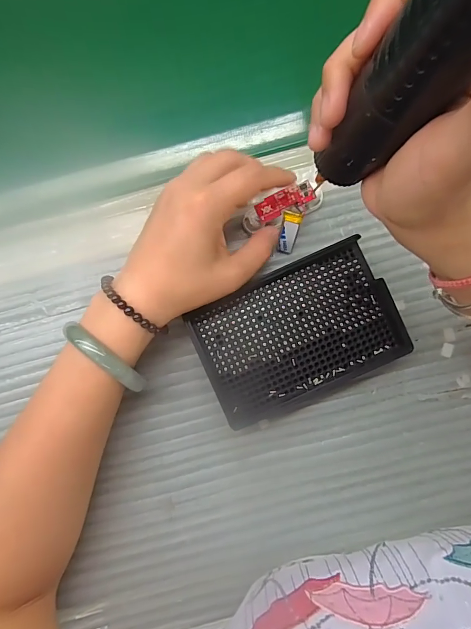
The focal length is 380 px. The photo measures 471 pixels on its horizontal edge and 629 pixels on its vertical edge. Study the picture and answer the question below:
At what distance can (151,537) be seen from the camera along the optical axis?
282 mm

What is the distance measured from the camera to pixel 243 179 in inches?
8.91

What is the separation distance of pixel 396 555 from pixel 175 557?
0.530ft

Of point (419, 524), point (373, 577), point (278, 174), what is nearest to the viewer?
point (373, 577)

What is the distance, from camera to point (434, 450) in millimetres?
284

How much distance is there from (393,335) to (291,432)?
0.103 meters

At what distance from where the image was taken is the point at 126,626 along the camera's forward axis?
0.283 m

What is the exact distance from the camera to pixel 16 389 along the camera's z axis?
0.290 m

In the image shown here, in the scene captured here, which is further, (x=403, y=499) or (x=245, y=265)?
(x=403, y=499)

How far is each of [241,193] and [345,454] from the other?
20.1cm

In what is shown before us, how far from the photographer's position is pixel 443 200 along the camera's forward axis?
155mm

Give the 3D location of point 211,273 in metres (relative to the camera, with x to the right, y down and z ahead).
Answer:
(-0.015, -0.026, 0.238)

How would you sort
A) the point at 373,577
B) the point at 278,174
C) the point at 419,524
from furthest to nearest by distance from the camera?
the point at 419,524
the point at 278,174
the point at 373,577

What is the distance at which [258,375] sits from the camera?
27.3 centimetres

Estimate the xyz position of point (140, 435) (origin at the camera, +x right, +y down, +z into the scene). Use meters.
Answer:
(-0.071, 0.090, 0.282)

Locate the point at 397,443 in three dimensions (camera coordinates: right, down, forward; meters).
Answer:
(0.121, 0.097, 0.284)

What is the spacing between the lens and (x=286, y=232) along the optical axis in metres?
0.275

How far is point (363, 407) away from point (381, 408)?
0.044ft

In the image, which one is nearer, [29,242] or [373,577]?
[373,577]

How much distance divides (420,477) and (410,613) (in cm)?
12.2

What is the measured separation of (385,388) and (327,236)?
12.4cm

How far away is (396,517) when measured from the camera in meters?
0.279
